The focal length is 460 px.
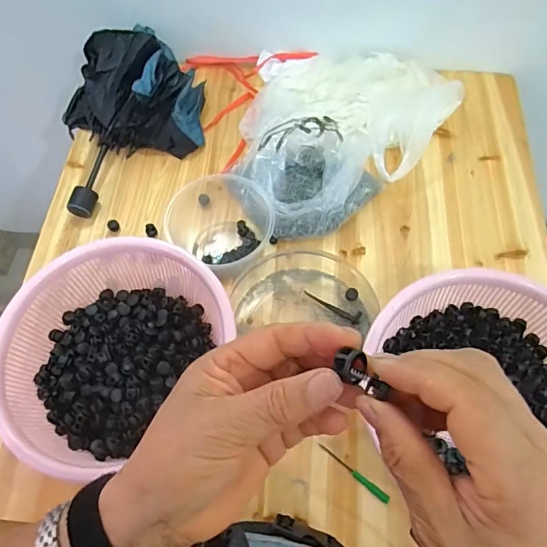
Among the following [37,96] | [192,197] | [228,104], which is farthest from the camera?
[37,96]

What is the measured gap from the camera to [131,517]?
215 millimetres

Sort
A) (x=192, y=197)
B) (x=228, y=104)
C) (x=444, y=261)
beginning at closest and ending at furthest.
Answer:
1. (x=444, y=261)
2. (x=192, y=197)
3. (x=228, y=104)

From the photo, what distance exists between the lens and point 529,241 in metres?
0.687

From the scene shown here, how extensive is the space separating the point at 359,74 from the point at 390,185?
0.671 ft

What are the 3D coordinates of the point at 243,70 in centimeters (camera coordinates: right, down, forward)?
(-5.6, -38.1, 86.6)

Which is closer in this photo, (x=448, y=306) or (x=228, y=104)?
(x=448, y=306)

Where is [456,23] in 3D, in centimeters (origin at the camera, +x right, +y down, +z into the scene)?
(69.2, -94.5, 174.0)

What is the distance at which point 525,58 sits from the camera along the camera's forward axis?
5.448 feet

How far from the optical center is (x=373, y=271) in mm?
673

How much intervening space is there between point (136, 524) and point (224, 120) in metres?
0.714

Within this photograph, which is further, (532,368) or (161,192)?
(161,192)

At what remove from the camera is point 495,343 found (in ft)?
1.916

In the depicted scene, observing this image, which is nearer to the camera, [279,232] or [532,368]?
[532,368]

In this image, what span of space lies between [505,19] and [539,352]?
1550mm

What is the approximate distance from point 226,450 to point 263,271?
0.474 metres

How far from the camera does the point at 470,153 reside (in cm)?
76.8

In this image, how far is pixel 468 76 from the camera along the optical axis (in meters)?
0.825

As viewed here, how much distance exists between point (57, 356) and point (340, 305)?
38.2 cm

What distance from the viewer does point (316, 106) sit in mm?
751

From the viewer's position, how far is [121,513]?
0.713 ft

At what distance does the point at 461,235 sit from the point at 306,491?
1.411ft

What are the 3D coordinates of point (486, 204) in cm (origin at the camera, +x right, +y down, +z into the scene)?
(33.5, -10.8, 72.6)
